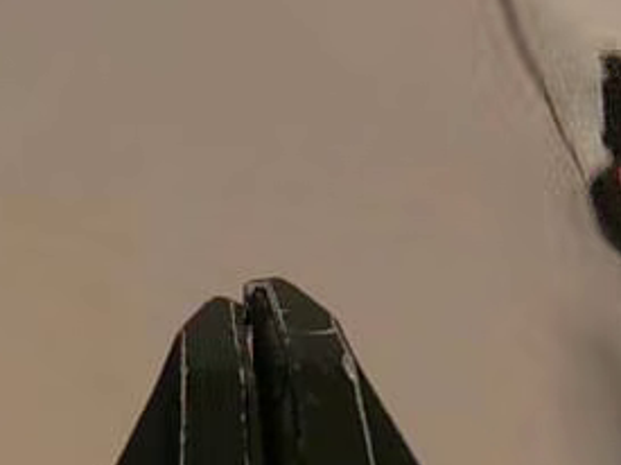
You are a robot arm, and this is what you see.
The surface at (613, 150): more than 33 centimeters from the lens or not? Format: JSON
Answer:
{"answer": true}
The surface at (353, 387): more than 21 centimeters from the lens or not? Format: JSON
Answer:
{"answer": false}
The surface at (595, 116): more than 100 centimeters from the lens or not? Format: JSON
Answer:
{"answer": false}
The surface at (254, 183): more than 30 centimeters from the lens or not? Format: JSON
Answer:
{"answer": true}
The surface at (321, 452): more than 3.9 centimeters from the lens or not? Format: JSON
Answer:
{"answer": true}
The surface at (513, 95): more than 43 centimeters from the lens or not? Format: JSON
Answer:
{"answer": true}
